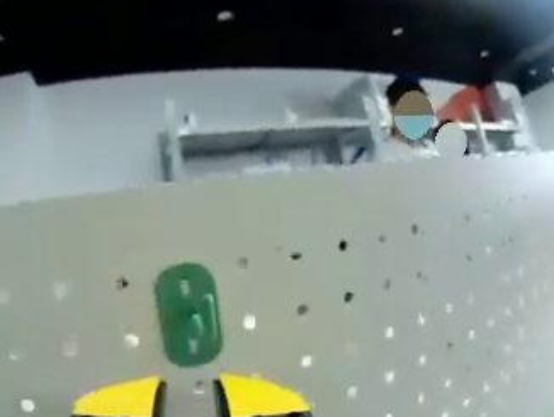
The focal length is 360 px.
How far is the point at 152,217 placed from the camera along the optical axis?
142mm

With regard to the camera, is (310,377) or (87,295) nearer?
(87,295)

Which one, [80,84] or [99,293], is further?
[80,84]

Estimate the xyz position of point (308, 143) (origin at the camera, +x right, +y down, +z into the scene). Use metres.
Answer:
(0.262, -0.509, 2.866)

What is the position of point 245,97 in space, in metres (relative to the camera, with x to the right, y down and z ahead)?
(-0.233, -0.905, 2.872)

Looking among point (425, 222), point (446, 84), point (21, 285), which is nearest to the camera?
point (21, 285)

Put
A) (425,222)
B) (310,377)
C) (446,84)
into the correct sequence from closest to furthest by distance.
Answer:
(310,377) → (425,222) → (446,84)

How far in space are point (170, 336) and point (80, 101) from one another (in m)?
2.81

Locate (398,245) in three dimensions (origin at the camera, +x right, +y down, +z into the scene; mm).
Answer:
(68, 20, 190)

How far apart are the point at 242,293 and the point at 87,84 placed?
2.87m

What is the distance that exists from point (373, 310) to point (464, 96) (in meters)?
4.59

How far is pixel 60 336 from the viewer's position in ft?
0.40

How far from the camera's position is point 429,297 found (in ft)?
0.64

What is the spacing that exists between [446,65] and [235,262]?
419.2cm

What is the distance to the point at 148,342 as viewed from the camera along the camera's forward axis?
0.444 feet

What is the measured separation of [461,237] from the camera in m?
0.21

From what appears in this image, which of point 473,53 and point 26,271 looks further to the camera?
point 473,53

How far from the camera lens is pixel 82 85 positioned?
2408 millimetres

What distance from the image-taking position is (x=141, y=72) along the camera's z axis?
2611mm

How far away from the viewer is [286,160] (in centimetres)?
293.9

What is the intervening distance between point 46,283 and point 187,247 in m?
0.06

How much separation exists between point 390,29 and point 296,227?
324.4cm

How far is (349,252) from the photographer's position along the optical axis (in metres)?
0.18
